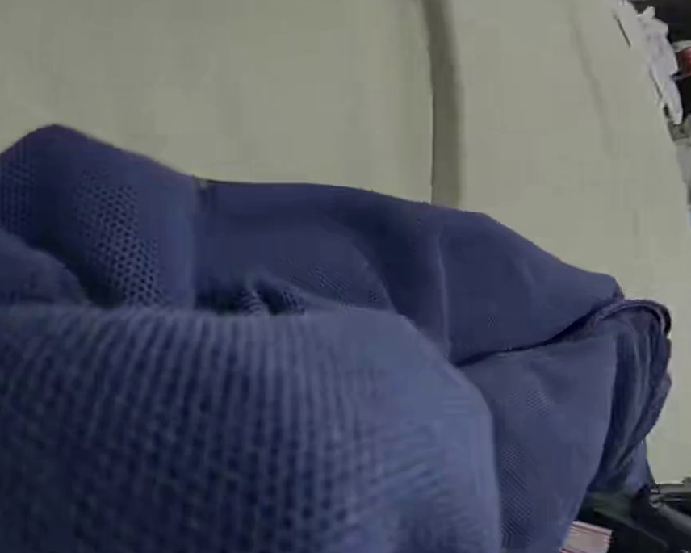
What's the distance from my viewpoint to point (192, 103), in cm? 10.6 cm
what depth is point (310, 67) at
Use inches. 5.2 in
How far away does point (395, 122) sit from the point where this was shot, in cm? 15.1 cm
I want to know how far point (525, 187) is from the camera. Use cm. 20.1 cm
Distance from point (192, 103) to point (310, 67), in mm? 43 mm
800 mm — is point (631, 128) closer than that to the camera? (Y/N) Y
